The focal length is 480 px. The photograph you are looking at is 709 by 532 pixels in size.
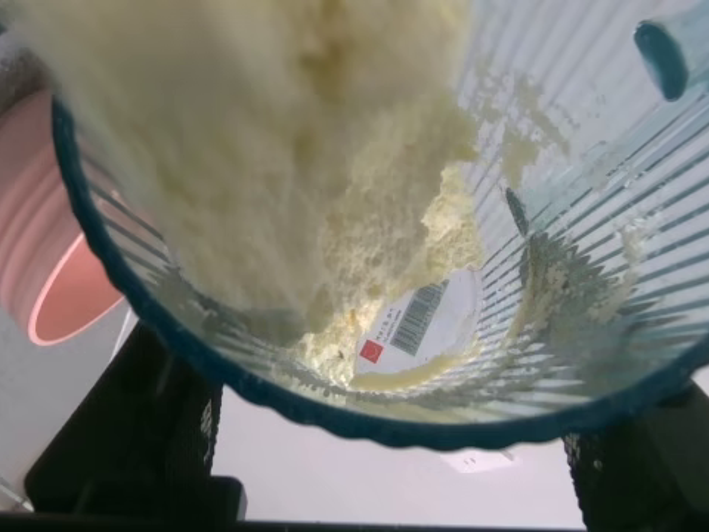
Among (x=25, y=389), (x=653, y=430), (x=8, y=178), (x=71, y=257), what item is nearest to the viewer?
(x=653, y=430)

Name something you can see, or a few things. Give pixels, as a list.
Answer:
- translucent green-blue ribbed cup [612,222]

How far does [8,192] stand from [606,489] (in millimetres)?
211

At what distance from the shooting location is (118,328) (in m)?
0.74

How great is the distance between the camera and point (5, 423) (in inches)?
21.63

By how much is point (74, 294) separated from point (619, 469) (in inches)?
10.65

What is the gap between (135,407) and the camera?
0.08 metres

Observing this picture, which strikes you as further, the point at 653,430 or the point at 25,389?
the point at 25,389

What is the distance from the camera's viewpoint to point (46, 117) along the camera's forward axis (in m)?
0.19

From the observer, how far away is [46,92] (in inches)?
7.73

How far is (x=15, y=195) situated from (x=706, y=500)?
217 mm

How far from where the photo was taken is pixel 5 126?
0.618 ft

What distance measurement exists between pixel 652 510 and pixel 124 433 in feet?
0.27

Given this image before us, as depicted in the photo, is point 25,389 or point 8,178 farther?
point 25,389

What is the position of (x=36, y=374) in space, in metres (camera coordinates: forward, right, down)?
(0.520, -0.355, 0.121)

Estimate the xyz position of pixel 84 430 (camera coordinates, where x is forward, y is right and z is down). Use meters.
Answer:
(0.071, -0.041, 0.025)

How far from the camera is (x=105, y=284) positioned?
28.6 centimetres

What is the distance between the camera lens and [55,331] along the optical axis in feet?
0.77
